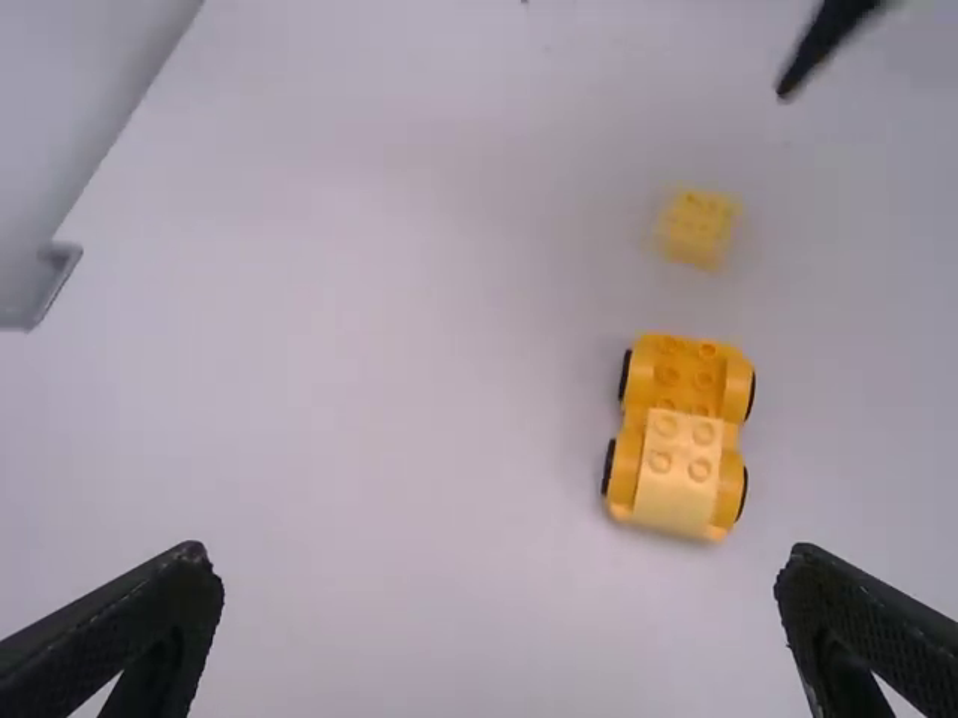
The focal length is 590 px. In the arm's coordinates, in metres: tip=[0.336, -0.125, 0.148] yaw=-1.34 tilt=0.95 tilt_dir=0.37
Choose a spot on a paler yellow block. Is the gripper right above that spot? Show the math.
Paler yellow block: pixel (680, 467)
Going straight down, the gripper lands at: (577, 634)
Error right in the image: about 0.049 m
Error up in the image: about 0.060 m
Image right, in the arm's axes = (cos(yaw), sin(yaw)) = (cos(-1.34), sin(-1.34)) = (0.229, -0.973)
Image up, in the arm's axes = (-sin(yaw), cos(yaw)) = (0.973, 0.229)
Move = error right * image right + error up * image up = 0.049 * (0.229, -0.973) + 0.060 * (0.973, 0.229) = (0.070, -0.034) m
Goal = tip + move = (0.336, -0.125) + (0.070, -0.034) = (0.406, -0.159) m
Length of the move = sqrt(0.070^2 + (-0.034)^2) = 0.078 m
Lined up (within 0.02 m)? 0.078 >= 0.02, so no
